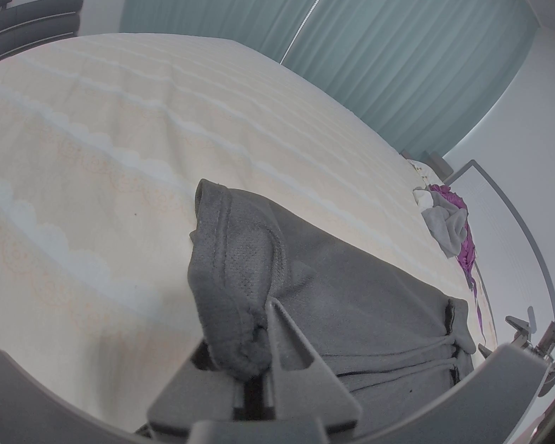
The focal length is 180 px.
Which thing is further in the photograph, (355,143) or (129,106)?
(355,143)

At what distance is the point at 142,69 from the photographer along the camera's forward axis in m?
0.164

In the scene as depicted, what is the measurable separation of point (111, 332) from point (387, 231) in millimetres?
319

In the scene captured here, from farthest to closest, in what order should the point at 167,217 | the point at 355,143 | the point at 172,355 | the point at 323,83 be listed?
the point at 323,83, the point at 355,143, the point at 167,217, the point at 172,355

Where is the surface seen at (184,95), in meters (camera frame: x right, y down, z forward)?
(-0.111, -0.155, 0.176)

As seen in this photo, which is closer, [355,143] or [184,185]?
[184,185]

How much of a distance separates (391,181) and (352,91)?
1178 mm

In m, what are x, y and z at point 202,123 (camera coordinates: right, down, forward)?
(-0.076, -0.102, 0.164)

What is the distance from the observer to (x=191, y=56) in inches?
10.99

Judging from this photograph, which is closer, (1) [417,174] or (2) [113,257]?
(2) [113,257]

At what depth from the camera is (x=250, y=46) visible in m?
1.007

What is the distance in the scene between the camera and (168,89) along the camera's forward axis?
0.167 meters

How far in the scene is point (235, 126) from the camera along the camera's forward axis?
0.192 m

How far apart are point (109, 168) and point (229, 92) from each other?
0.231 meters

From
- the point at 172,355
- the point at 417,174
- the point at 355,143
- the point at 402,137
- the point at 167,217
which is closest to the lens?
the point at 172,355

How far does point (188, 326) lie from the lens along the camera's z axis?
3.06 inches

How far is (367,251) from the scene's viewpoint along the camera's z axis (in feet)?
0.664

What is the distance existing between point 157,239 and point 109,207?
36 mm

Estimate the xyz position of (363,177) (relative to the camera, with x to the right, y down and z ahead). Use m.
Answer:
(0.165, -0.082, 0.331)

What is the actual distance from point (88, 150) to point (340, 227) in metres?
0.236

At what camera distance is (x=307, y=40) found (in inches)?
37.23

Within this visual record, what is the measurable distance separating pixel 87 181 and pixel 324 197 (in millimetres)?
218

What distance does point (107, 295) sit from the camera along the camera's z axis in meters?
0.063
